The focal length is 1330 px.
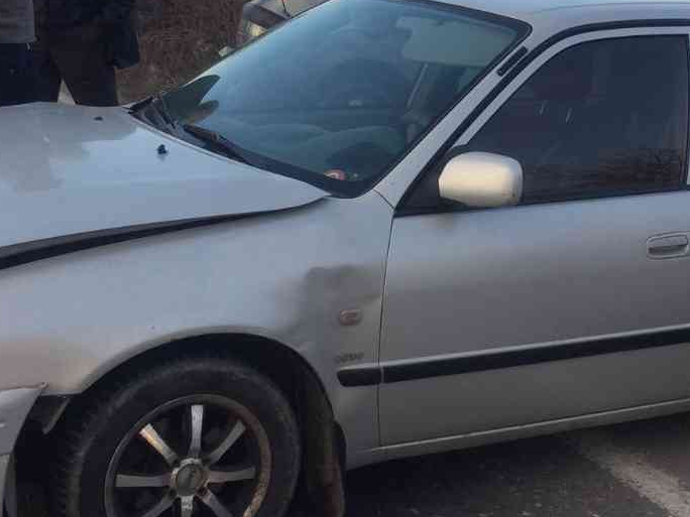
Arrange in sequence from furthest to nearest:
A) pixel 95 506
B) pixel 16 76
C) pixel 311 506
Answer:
pixel 16 76 > pixel 311 506 > pixel 95 506

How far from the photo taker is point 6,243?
10.6ft

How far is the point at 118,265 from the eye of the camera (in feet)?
10.7

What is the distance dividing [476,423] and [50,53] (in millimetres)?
3382

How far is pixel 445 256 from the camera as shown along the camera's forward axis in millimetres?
3602

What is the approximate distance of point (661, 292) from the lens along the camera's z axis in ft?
12.9

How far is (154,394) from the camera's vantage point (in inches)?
130

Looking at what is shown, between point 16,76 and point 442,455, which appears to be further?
point 16,76

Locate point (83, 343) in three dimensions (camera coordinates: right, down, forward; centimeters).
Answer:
(-61, 20, 317)

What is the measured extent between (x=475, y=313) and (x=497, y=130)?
0.54m

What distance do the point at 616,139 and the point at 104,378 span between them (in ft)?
5.57

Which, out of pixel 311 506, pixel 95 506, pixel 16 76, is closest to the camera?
pixel 95 506

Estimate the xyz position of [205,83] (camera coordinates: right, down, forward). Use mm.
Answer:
(-480, -606, 4612)

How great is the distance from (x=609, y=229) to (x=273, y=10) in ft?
15.9

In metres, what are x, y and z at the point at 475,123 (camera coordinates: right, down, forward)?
(0.37, -0.38, 3.76)

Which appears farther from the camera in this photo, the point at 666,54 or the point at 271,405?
the point at 666,54

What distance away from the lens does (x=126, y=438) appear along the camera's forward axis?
3297mm

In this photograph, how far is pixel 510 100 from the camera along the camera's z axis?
3.82m

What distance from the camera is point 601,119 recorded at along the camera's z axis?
3968mm

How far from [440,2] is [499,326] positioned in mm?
1203

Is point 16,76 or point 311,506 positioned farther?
point 16,76

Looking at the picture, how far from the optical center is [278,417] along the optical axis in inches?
137

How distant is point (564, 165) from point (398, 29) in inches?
31.6
